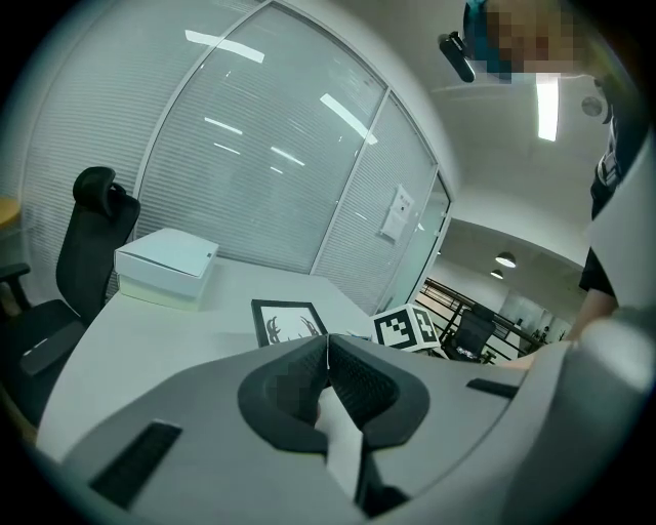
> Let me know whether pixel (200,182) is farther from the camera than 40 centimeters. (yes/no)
yes
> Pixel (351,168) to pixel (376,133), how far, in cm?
about 40.0 centimeters
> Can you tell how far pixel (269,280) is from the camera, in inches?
about 29.9 inches
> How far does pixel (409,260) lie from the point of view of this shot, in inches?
about 79.3 inches
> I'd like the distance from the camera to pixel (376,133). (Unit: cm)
about 97.9 centimeters
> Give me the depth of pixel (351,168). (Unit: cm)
about 99.3 centimeters
